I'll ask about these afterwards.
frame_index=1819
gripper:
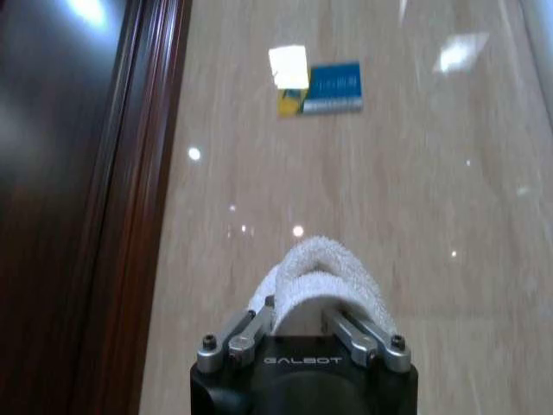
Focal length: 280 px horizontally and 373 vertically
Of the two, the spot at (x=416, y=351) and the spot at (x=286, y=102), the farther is the spot at (x=286, y=102).
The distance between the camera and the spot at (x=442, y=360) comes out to 30.3 cm.
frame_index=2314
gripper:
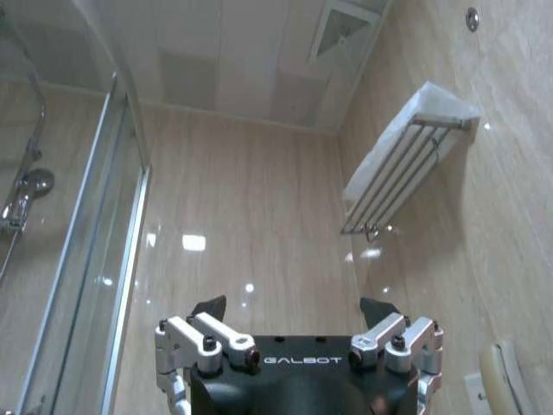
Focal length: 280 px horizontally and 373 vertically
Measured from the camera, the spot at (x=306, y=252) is 144.3 cm away.
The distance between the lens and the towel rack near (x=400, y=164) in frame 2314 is 96.6 cm.
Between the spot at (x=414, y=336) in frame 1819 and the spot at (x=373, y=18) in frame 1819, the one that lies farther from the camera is the spot at (x=373, y=18) in frame 1819.
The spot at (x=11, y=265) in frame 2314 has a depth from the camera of 107.8 cm.
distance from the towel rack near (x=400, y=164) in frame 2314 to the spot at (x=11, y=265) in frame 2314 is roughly 149.3 cm
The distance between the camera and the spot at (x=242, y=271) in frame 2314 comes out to 131.8 cm.
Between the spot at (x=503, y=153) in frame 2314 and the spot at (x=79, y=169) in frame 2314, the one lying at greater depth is the spot at (x=79, y=169) in frame 2314.
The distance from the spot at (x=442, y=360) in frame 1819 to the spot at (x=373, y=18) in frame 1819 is 39.4 cm.
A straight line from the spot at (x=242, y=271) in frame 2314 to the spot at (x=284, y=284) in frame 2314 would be 20.8 cm long.
